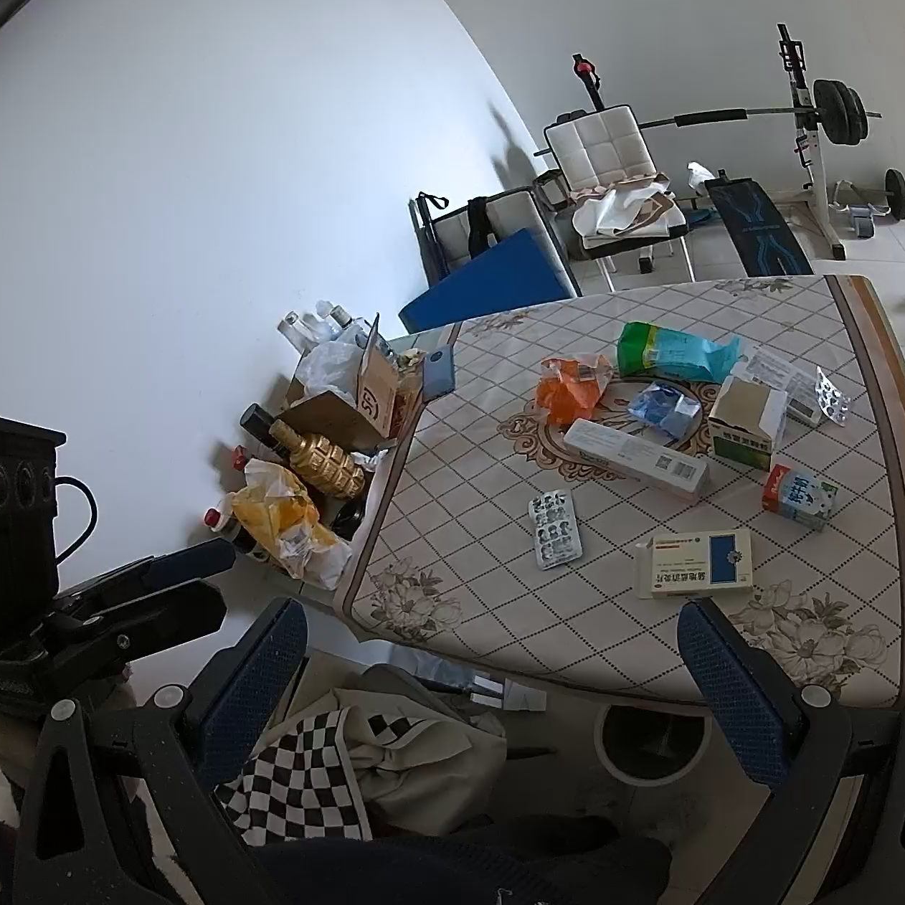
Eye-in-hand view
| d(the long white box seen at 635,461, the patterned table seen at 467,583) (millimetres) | 141 |
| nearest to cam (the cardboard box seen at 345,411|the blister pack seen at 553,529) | blister pack |
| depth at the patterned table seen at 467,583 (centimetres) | 30 |
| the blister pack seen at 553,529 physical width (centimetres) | 3 |
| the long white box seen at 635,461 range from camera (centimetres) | 28 |
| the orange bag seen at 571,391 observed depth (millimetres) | 325 |
